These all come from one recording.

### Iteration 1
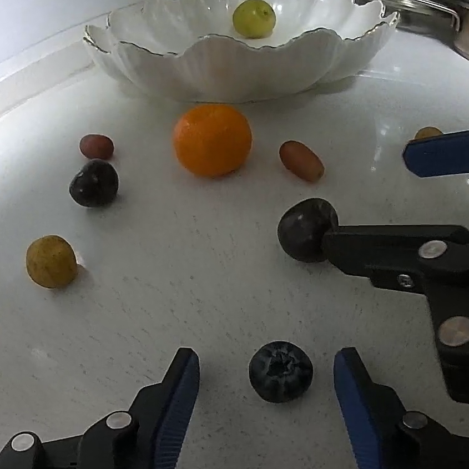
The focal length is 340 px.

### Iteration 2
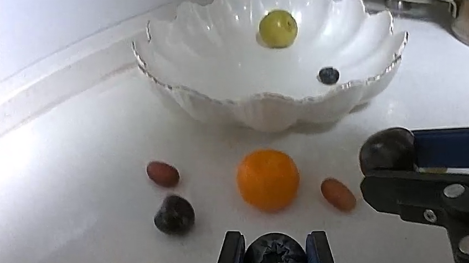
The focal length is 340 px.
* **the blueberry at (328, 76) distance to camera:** 34.8 centimeters.

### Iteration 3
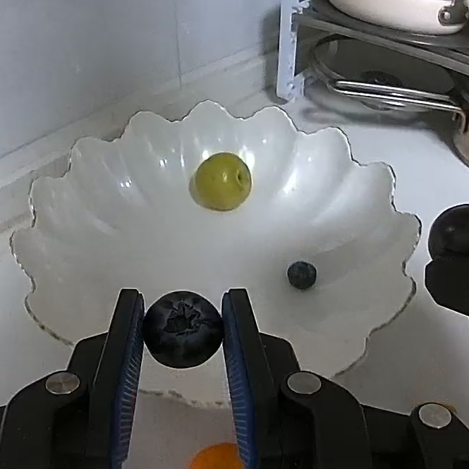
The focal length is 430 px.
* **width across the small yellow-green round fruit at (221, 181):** 5.2 centimeters.
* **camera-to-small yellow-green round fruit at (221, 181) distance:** 35.7 centimeters.
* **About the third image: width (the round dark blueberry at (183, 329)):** 2.2 centimeters.
